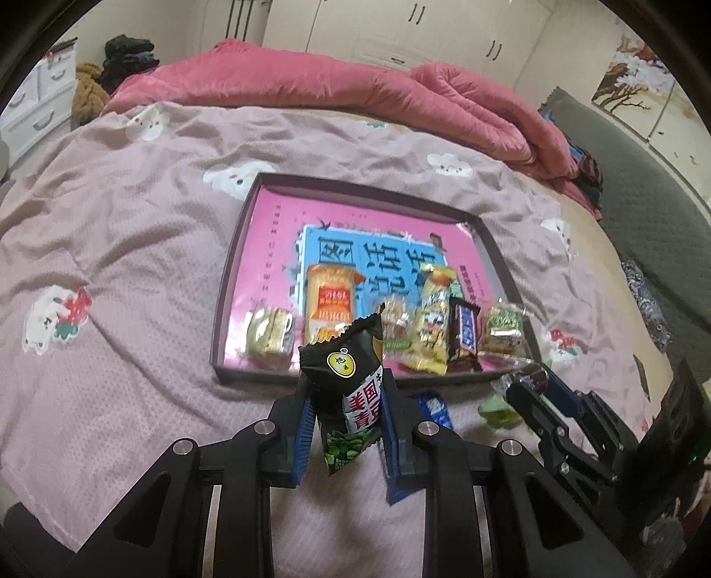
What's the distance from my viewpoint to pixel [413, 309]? That's 21.9 centimetres.
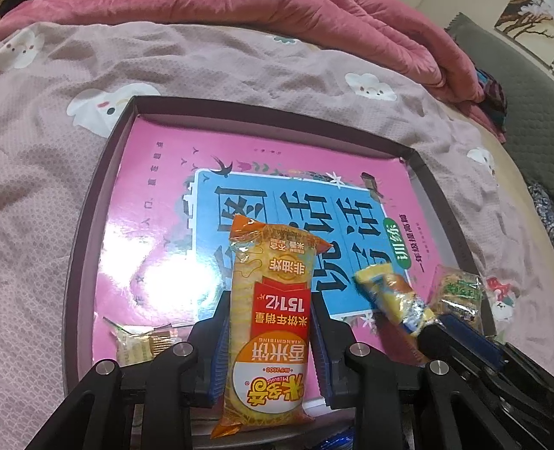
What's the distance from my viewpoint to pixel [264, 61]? That's 29.1 centimetres.
